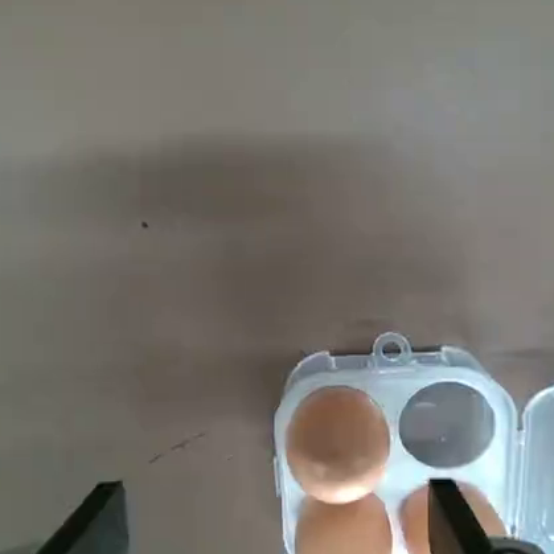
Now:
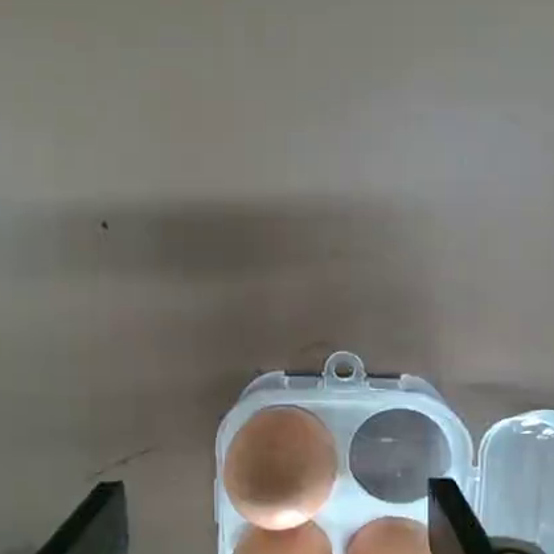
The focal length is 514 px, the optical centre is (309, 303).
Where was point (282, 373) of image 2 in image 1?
[327, 354]
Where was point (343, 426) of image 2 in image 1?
[392, 402]
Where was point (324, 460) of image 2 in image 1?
[377, 436]
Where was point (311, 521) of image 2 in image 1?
[369, 493]
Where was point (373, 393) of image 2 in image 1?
[420, 369]
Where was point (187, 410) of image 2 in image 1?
[239, 394]
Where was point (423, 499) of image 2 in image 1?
[471, 463]
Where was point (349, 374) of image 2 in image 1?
[396, 353]
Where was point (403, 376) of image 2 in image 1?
[444, 348]
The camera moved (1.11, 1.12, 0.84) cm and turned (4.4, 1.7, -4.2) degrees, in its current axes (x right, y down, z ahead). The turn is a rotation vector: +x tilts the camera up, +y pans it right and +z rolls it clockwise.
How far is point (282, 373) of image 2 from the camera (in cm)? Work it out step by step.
Same point in image 1: (327, 354)
Lens distortion: small
With the camera's turn undone = (327, 354) rotated by (-4.4, -1.7, 4.2) degrees = (307, 395)
Shift in x = 307 − 282 = 25 px
Pixels from centre = 307 − 309 = -2 px
Depth = (focal length × move right − pixels from centre × move ahead) ÷ shift = (514 × 1.11 − (-2) × 0.84) ÷ 25 = (570.54 − (-1.68)) ÷ 25 = 572.22 ÷ 25 = 22.9 cm
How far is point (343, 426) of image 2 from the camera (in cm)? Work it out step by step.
Same point in image 1: (392, 402)
Lens distortion: small
With the camera's turn undone = (392, 402) rotated by (-4.4, -1.7, 4.2) degrees = (369, 448)
Shift in x = 369 − 343 = 26 px
Pixels from centre = 369 − 309 = 60 px
Depth = (focal length × move right − pixels from centre × move ahead) ÷ shift = (514 × 1.11 − 60 × 0.84) ÷ 26 = (570.54 − 50.4) ÷ 26 = 520.14 ÷ 26 = 20.0 cm
